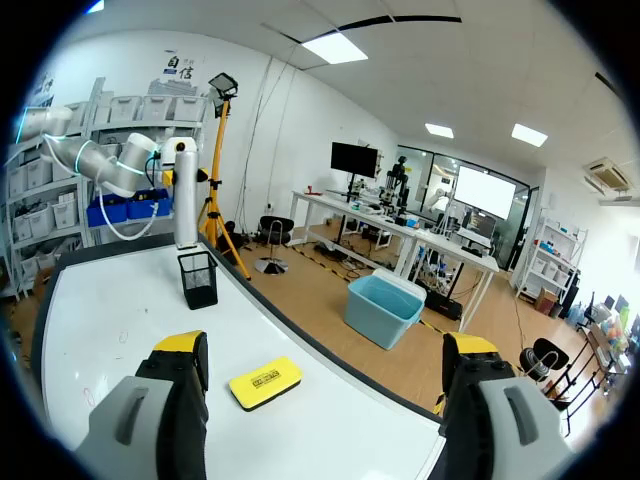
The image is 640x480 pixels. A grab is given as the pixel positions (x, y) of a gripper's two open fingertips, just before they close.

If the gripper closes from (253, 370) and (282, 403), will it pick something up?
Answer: Yes

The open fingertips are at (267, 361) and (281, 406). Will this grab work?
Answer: Yes

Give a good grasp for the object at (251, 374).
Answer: [[248, 369], [287, 403]]

